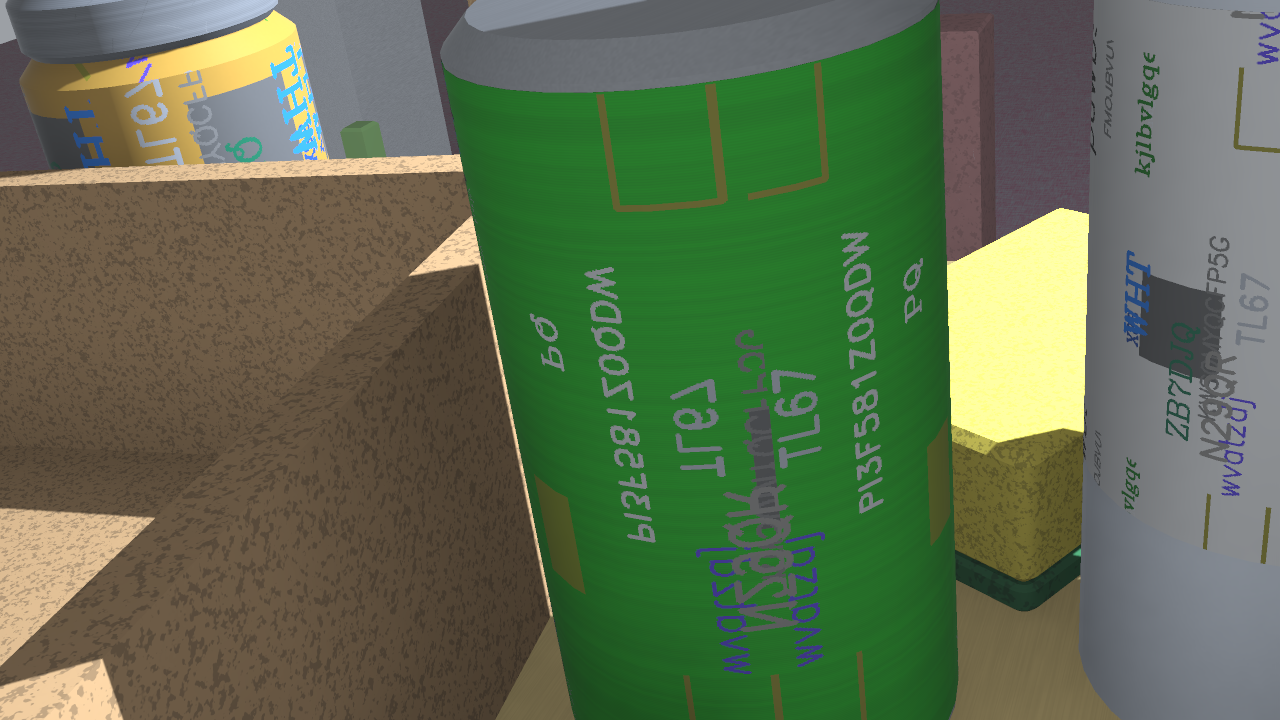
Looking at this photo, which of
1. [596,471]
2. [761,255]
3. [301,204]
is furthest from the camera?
[301,204]

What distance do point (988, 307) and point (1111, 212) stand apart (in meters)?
0.096

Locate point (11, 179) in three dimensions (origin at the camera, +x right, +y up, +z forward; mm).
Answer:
(-149, 43, 308)

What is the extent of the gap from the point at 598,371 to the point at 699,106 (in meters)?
0.038

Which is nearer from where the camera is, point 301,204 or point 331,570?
point 331,570

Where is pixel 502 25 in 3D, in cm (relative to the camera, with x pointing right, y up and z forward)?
(-1.7, 4.2, 16.2)

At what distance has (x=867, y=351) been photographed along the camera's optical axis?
0.166 metres

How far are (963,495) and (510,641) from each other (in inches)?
3.39

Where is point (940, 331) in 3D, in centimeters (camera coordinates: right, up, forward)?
(4.1, 0.4, 17.9)

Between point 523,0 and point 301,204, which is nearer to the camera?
point 523,0

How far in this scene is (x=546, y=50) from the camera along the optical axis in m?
0.151

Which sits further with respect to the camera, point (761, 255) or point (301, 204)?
point (301, 204)

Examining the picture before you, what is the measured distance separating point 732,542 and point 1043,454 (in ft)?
0.252

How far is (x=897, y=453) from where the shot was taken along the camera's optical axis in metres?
0.175

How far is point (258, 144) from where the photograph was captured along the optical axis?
31.7cm

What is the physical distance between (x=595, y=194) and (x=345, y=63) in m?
1.867

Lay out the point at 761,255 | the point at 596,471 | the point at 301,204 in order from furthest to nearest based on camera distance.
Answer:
the point at 301,204, the point at 596,471, the point at 761,255

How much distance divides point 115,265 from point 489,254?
167 mm

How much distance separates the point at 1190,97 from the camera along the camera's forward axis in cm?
15.8

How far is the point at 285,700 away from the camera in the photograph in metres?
0.167

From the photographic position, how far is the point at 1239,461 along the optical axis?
6.82 inches

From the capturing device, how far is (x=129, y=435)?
0.330 meters

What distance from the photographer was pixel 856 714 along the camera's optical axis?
18.9cm
